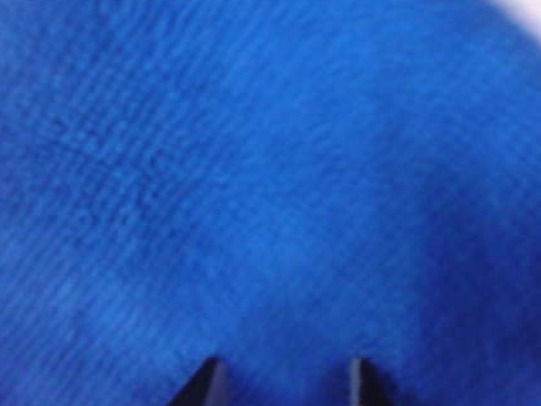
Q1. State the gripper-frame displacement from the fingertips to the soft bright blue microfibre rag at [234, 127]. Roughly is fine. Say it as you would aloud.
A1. left twelve millimetres; up twenty-six millimetres; forward thirty-four millimetres

